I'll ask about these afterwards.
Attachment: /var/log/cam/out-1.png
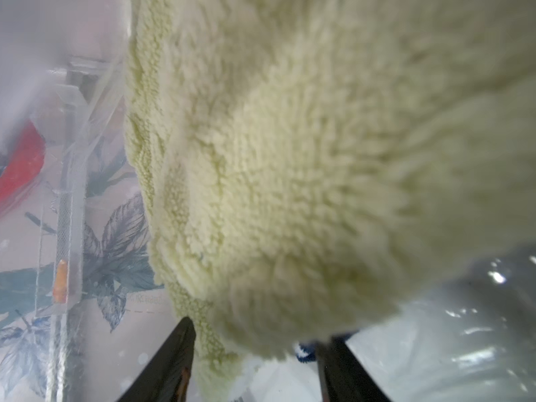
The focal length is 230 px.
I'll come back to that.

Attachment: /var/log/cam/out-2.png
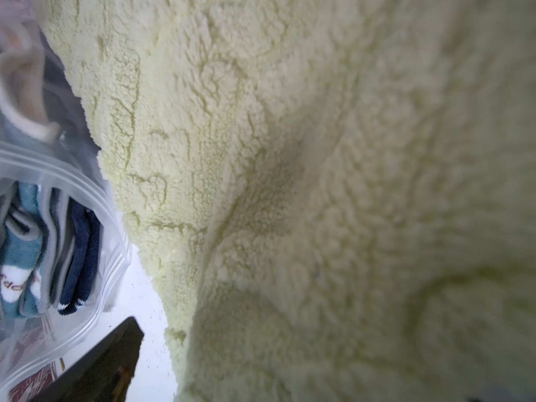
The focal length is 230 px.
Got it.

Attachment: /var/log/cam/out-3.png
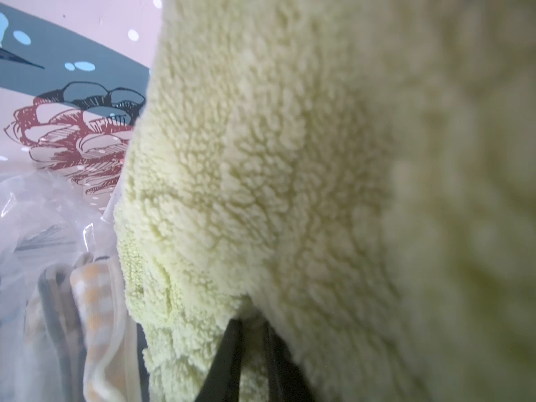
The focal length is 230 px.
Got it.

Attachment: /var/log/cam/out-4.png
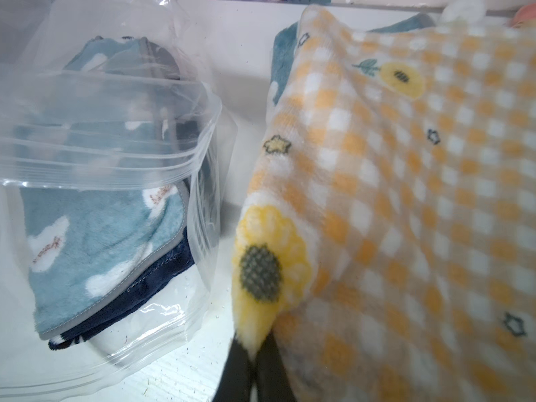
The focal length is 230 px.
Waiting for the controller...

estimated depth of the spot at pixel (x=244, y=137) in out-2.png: 84 mm
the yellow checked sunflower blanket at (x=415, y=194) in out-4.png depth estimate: 145 mm
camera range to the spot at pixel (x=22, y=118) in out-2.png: 172 mm
